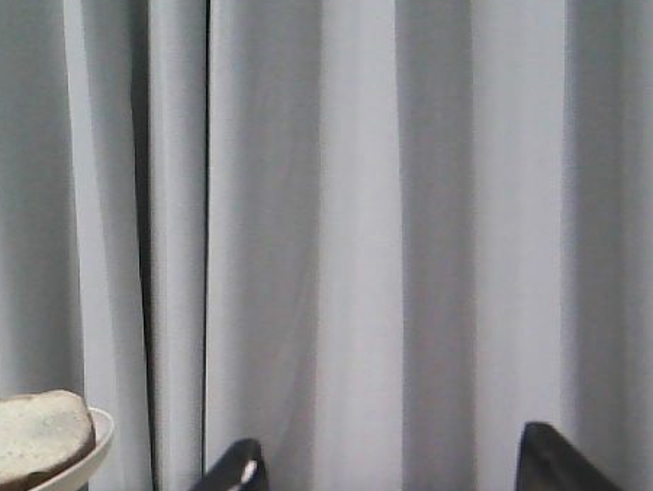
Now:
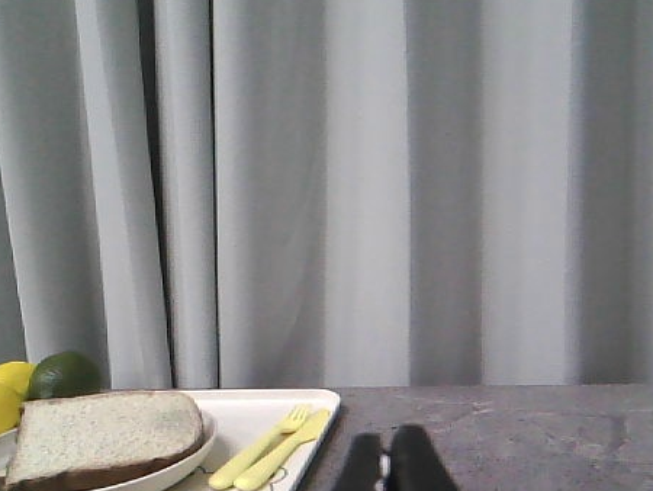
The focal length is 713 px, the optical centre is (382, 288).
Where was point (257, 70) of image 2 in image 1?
[252, 186]
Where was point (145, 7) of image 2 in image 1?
[142, 124]
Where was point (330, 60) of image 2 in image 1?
[324, 176]
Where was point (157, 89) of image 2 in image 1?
[151, 203]
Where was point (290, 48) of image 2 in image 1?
[285, 165]
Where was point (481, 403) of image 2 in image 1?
out of view
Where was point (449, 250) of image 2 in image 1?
[442, 364]
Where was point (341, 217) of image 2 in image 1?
[333, 329]
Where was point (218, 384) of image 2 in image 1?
out of view
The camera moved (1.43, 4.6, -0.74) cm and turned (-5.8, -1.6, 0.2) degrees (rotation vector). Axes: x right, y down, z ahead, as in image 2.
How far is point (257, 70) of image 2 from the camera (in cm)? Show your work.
Match in image 1: (252, 186)
Lens distortion: small
Without the rotation = (252, 186) rotated by (5.8, 1.6, -0.2) degrees = (270, 112)
Disparity in y = 112 - 70 = 42 px
Pixels from centre = 112 - 288 = -176 px
Depth = (focal length · move down - pixels from centre · move ahead) / disparity = (713 · 4.6 - (-176) · (-0.74)) / 42 = (3279.8 - 130.24) / 42 = 3149.56 / 42 = 75.0 cm
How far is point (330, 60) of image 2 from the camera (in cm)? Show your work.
Match in image 1: (324, 176)
Lens distortion: small
Without the rotation = (324, 176) rotated by (5.8, 1.6, -0.2) degrees = (342, 101)
Disparity in y = 101 - 60 = 41 px
Pixels from centre = 101 - 288 = -187 px
Depth = (focal length · move down - pixels from centre · move ahead) / disparity = (713 · 4.6 - (-187) · (-0.74)) / 41 = (3279.8 - 138.38) / 41 = 3141.42 / 41 = 76.6 cm
